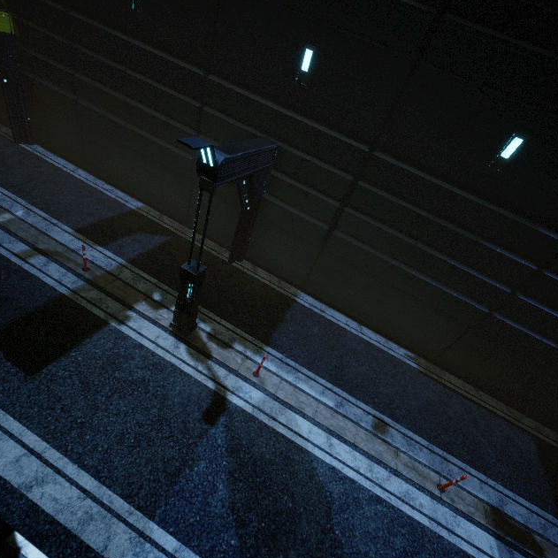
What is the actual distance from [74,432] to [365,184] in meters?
9.94

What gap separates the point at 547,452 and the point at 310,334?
354 inches

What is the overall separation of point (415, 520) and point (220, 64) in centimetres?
1393

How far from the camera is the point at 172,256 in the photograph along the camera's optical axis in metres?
11.0

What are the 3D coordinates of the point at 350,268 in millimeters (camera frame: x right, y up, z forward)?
(2736, 397, 10828)

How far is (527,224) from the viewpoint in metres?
7.90

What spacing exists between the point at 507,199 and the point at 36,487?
12.7 meters

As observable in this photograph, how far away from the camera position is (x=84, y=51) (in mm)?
10614

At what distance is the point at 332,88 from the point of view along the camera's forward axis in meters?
8.33

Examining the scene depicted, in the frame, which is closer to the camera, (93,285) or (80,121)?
(93,285)

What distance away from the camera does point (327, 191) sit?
9.58 meters

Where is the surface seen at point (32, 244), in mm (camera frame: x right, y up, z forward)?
(-8113, 1127, 9272)

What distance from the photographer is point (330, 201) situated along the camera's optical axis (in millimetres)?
9734

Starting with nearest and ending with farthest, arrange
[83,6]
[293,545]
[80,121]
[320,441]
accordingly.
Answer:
1. [293,545]
2. [320,441]
3. [83,6]
4. [80,121]

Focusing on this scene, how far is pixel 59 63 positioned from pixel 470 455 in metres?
20.7

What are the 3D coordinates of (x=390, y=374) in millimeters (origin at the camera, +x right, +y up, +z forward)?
(3967, -3410, 10079)

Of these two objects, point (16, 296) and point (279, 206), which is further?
point (279, 206)

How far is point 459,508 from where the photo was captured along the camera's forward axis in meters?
7.29

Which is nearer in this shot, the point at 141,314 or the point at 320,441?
the point at 320,441

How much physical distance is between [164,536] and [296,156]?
1014cm

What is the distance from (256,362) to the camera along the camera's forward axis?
869 centimetres

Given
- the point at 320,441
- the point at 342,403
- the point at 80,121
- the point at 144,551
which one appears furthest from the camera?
the point at 80,121

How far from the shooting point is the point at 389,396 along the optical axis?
932 cm
